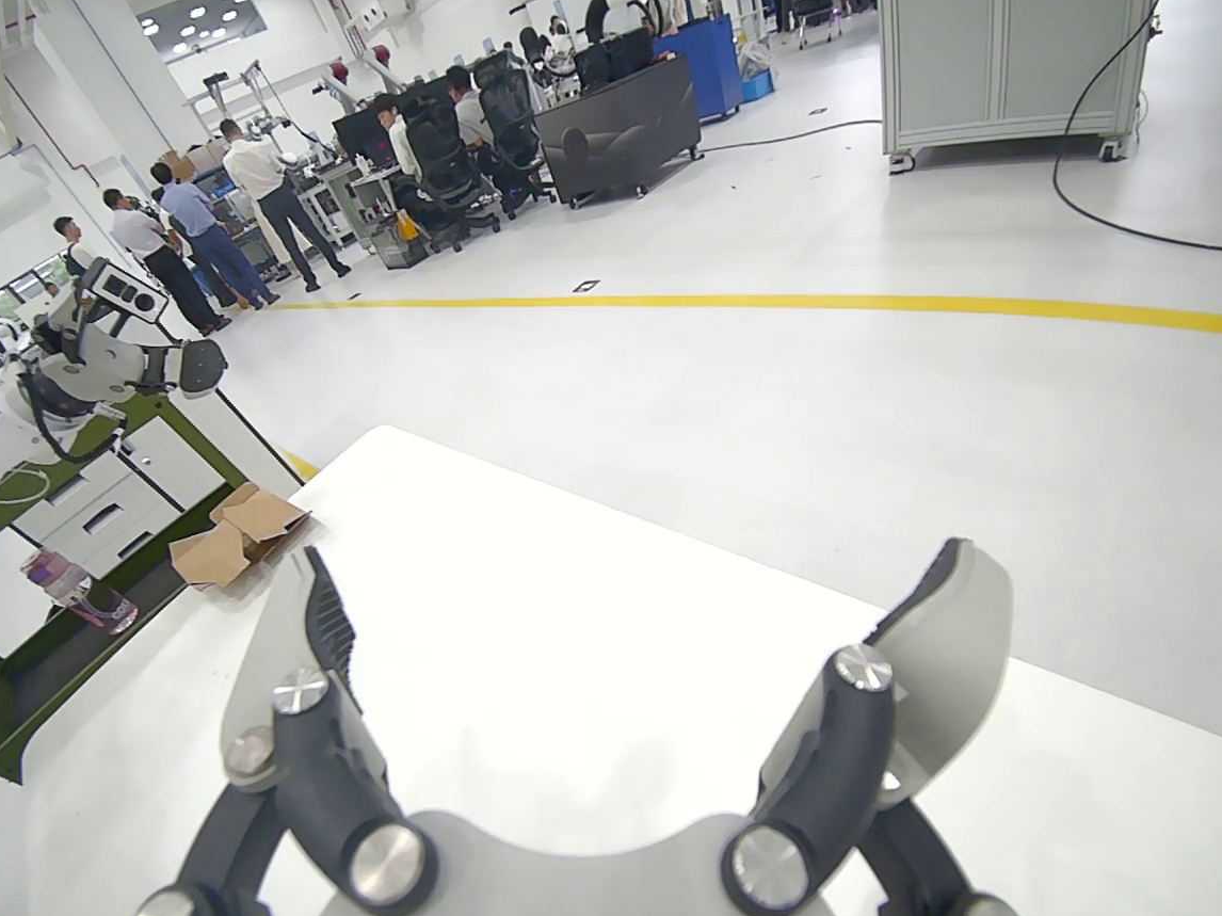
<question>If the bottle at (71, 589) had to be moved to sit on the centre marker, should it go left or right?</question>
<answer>right</answer>
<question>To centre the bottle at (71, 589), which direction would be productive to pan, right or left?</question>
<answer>left</answer>
